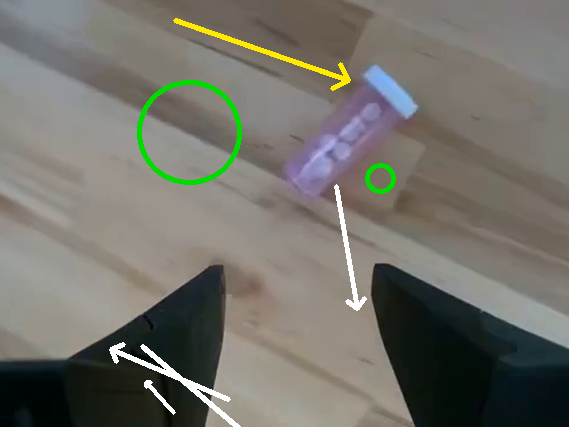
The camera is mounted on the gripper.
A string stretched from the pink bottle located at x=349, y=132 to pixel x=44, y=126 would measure 0.178 m.
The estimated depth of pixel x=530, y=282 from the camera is 0.190 m.
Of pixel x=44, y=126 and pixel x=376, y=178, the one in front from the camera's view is pixel x=376, y=178.
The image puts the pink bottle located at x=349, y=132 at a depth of 0.190 m.
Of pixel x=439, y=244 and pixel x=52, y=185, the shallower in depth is pixel x=439, y=244.
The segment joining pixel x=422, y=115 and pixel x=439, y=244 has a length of 0.064 m.
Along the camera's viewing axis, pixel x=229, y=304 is 0.224 m out.
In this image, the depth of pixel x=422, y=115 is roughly 0.183 m.
